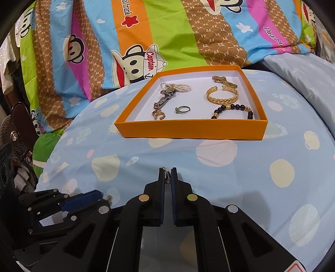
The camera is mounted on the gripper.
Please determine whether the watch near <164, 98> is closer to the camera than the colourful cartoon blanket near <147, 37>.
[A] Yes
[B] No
[A] Yes

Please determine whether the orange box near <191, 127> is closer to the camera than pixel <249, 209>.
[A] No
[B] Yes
[A] No

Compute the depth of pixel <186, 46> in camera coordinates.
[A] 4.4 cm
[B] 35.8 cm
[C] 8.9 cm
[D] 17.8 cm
[B] 35.8 cm

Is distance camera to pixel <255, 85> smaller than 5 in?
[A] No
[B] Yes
[A] No

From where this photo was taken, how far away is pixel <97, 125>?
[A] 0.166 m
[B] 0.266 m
[B] 0.266 m

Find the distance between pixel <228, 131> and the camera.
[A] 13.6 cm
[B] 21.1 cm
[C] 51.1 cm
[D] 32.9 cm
[A] 13.6 cm

